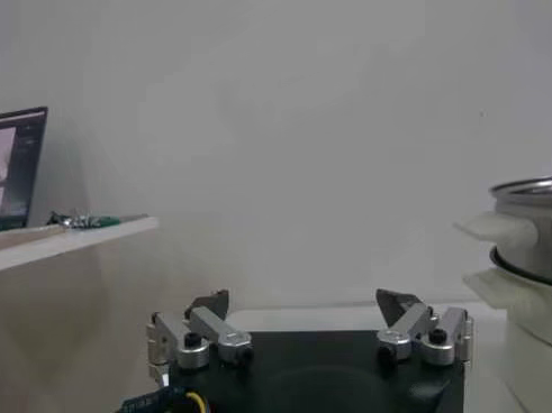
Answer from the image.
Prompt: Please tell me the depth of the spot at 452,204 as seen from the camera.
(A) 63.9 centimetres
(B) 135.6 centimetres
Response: (A)

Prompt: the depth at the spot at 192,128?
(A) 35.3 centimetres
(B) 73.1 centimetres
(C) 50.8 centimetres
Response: (B)

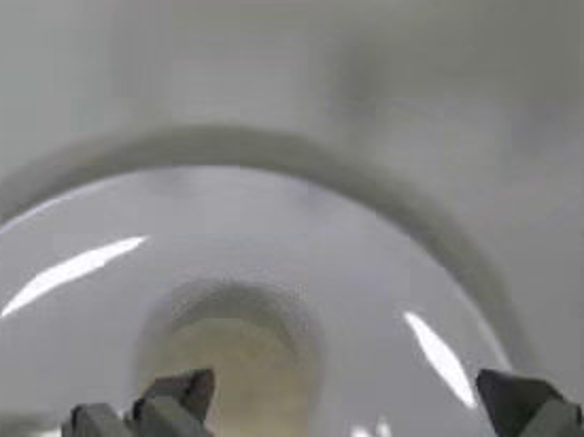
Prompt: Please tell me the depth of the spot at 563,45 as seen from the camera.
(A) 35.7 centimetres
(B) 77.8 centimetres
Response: (A)

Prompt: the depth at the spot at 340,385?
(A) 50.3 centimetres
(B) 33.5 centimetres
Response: (B)

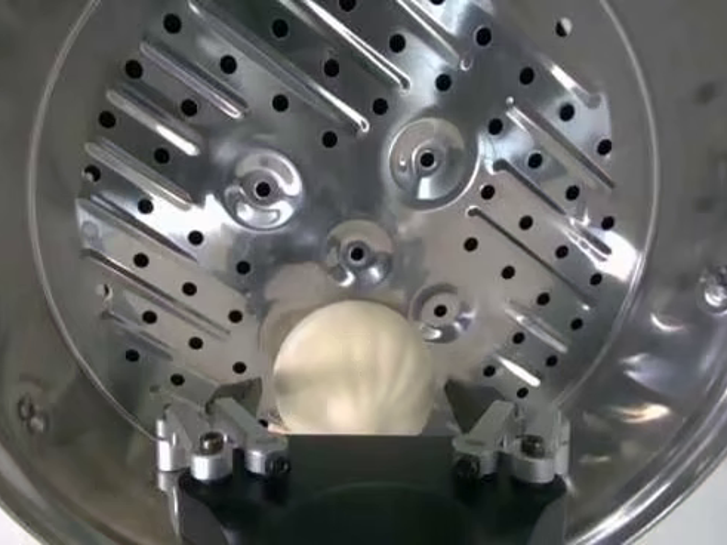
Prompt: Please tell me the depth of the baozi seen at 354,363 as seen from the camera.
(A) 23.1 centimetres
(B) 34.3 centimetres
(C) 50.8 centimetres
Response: (A)

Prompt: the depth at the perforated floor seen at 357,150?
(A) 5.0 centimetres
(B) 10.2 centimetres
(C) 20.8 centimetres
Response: (C)

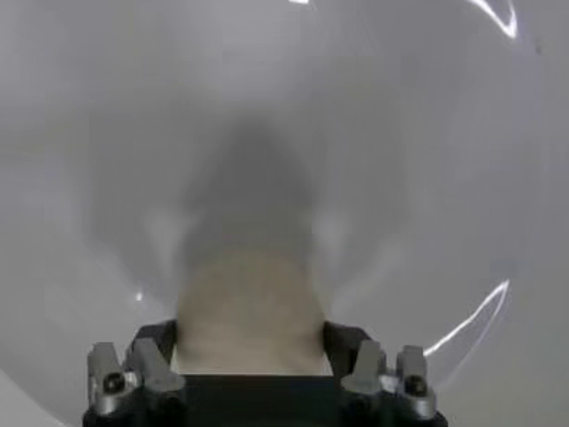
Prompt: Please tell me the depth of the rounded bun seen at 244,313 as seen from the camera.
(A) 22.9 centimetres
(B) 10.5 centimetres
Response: (A)

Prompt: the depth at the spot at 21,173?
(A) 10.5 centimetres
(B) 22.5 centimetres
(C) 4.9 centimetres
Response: (B)

